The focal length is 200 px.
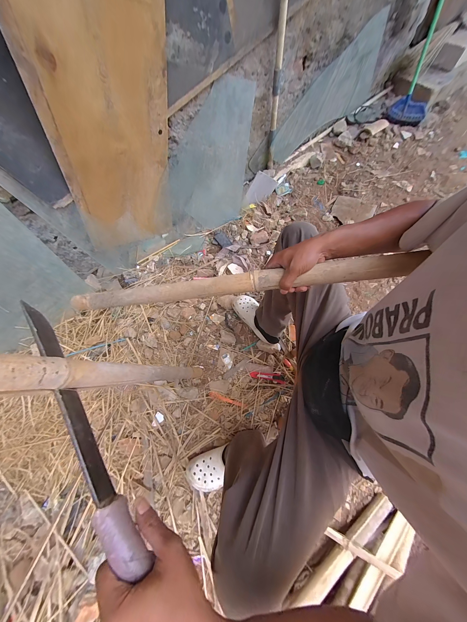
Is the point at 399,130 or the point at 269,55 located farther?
the point at 399,130

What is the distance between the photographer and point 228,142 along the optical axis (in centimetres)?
93.1

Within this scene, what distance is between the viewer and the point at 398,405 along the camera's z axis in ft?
0.82

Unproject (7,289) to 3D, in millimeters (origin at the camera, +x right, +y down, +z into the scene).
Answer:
(-843, -81, 744)

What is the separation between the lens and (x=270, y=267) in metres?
0.40

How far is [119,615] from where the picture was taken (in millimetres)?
172

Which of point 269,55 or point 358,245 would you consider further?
point 269,55

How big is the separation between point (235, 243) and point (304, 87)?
2.965ft

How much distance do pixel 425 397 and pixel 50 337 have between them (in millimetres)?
493

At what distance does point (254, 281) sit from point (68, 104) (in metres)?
0.77

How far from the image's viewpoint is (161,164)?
2.849ft

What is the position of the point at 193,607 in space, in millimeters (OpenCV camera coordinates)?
(-37, 272, 183)

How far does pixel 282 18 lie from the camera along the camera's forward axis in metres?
0.77

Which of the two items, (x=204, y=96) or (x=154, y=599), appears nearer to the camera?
(x=154, y=599)

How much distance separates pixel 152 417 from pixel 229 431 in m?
0.30

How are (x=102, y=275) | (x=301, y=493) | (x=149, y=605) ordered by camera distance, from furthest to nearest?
(x=102, y=275) > (x=301, y=493) > (x=149, y=605)

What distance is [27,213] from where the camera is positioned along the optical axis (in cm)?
73.7

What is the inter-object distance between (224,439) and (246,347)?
35.5cm

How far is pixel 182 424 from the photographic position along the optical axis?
76.6cm

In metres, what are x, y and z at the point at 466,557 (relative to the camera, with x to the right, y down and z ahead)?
(0.213, 0.226, 0.182)

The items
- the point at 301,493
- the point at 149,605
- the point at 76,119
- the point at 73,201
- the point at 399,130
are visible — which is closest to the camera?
the point at 149,605

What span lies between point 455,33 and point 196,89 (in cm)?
195.9

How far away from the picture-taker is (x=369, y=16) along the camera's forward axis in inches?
38.12
